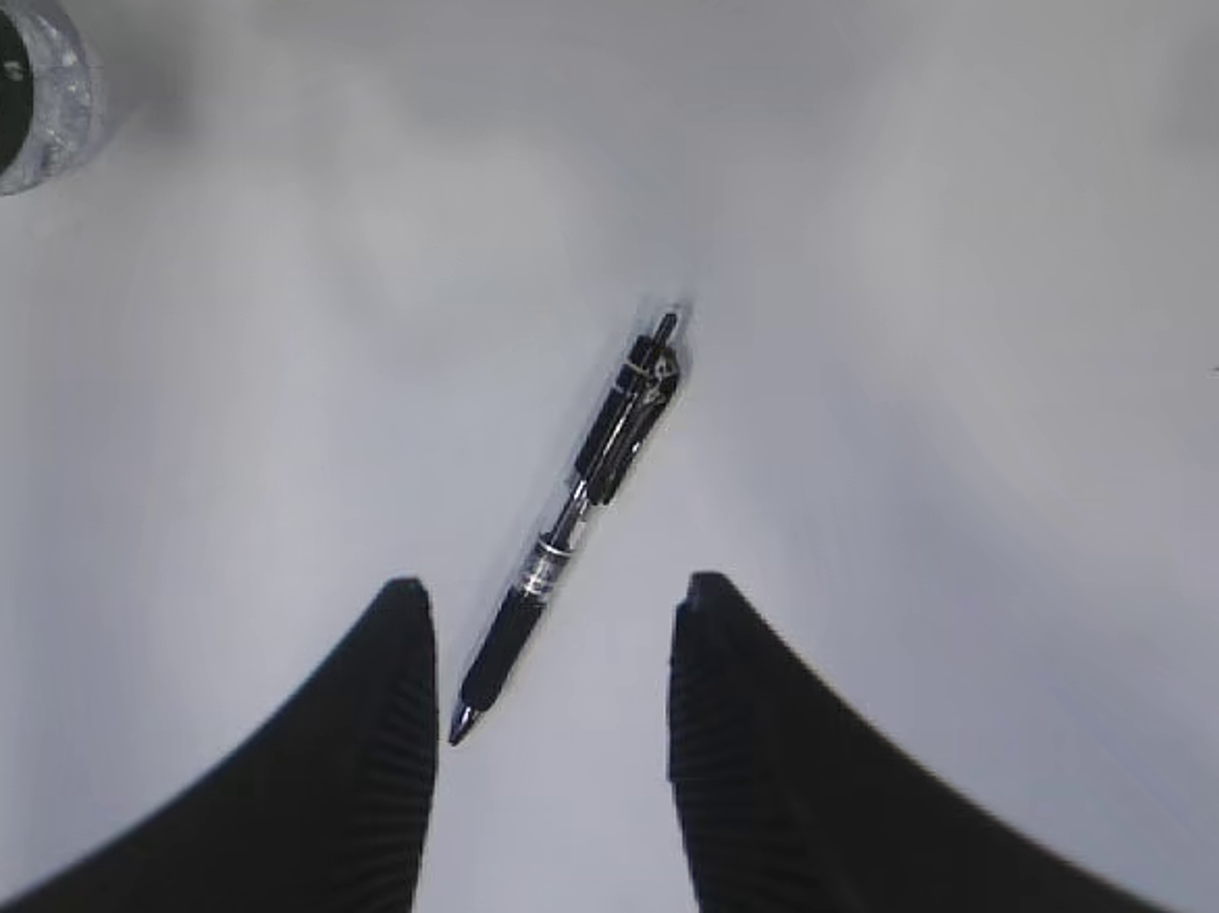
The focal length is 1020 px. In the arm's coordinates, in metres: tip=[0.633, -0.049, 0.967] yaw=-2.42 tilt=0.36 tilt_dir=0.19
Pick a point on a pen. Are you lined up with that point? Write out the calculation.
Pen: at (587, 506)
Going straight down, the gripper lands at: (727, 336)
Gap right in the image ~ -0.036 m
Gap up in the image ~ -0.051 m
Image right, in the arm's axes = (cos(yaw), sin(yaw)) = (cos(-2.42), sin(-2.42)) = (-0.751, -0.661)
Image up, in the arm's axes = (-sin(yaw), cos(yaw)) = (0.661, -0.751)
Move = gap right * image right + gap up * image up = -0.036 * (-0.751, -0.661) + (-0.051) * (0.661, -0.751) = (-0.007, 0.062) m
New position = tip + move = (0.633, -0.049) + (-0.007, 0.062) = (0.626, 0.013) m
Length of the move = sqrt((-0.007)**2 + 0.062**2) = 0.062 m
Lined up (within 0.02 m)? 0.062 >= 0.02, so no
